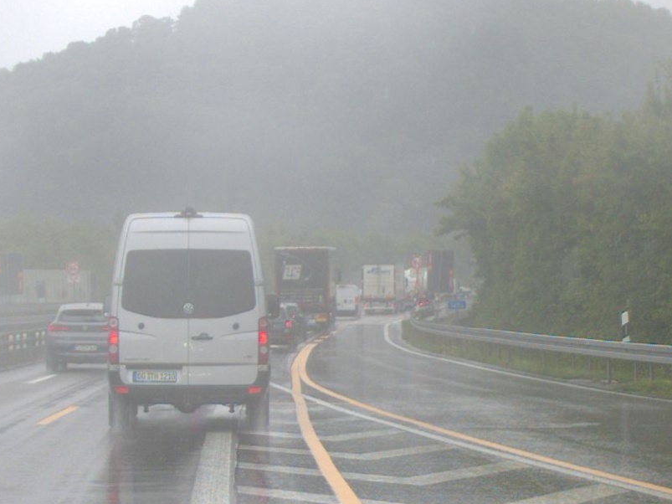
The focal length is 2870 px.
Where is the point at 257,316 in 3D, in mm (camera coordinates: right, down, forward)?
(-930, 756, 33756)

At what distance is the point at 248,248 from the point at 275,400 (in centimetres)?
182

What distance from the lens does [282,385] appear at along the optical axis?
3364cm

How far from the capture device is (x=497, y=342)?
7637 cm

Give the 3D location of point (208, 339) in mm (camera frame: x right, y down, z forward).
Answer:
(-1494, 1018, 33682)

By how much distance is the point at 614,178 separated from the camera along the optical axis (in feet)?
257

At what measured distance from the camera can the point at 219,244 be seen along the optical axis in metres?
33.8

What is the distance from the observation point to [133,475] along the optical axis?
33591mm

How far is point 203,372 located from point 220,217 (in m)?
1.84

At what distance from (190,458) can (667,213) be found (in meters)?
32.7

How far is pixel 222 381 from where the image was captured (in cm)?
3369

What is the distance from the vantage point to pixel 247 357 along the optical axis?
33.7m

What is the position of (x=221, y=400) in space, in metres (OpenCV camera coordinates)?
(-1.34, 1.73, 33.59)

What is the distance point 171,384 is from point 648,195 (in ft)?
138

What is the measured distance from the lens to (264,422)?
33.7 m

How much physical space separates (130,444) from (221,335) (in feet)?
5.52

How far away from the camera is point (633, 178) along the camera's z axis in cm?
7600
